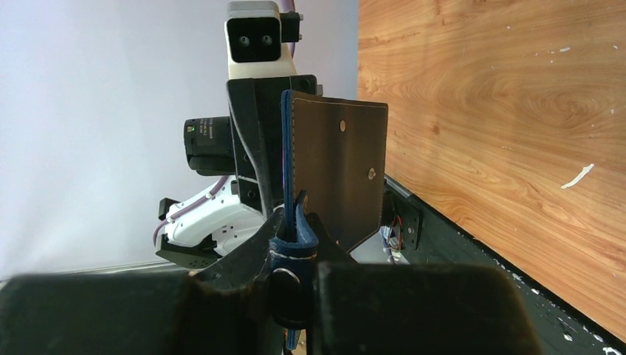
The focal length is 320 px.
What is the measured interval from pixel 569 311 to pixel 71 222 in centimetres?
98.1

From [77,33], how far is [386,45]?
0.646 m

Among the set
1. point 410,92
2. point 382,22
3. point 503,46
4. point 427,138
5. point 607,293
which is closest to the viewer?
point 607,293

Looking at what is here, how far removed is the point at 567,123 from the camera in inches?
10.39

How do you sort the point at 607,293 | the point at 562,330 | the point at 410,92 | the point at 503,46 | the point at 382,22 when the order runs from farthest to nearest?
the point at 382,22 → the point at 410,92 → the point at 503,46 → the point at 562,330 → the point at 607,293

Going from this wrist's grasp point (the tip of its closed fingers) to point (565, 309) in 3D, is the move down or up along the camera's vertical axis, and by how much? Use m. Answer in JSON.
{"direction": "down", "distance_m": 0.101}

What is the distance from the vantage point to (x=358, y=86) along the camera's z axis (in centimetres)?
75.5

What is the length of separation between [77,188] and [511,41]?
91.3 centimetres

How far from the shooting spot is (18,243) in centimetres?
78.9

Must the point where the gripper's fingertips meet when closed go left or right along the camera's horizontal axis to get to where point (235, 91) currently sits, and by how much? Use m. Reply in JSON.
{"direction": "left", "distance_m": 0.052}

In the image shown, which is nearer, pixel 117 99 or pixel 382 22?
pixel 382 22

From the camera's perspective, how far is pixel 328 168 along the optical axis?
178mm

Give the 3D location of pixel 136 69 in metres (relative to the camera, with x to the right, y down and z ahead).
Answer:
(-0.393, -0.241, 0.711)

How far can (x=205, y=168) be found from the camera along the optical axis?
0.339m

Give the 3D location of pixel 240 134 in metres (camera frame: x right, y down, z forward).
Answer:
(-0.052, -0.031, 0.239)

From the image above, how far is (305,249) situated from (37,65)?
862 mm

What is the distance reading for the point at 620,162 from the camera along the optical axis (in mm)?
228

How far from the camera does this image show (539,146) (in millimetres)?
292

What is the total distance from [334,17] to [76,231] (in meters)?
0.837

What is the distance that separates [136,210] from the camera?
2.680ft

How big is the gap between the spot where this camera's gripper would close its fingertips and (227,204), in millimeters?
301

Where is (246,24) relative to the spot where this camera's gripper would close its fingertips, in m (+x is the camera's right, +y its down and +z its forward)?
(-0.045, -0.139, 0.104)

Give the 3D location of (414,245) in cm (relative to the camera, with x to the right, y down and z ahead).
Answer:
(17.5, 11.7, 52.8)

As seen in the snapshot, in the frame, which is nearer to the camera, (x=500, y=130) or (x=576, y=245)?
(x=576, y=245)

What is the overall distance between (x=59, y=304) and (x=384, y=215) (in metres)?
0.583

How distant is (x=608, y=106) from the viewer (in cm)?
23.3

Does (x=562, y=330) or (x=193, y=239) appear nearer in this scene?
(x=562, y=330)
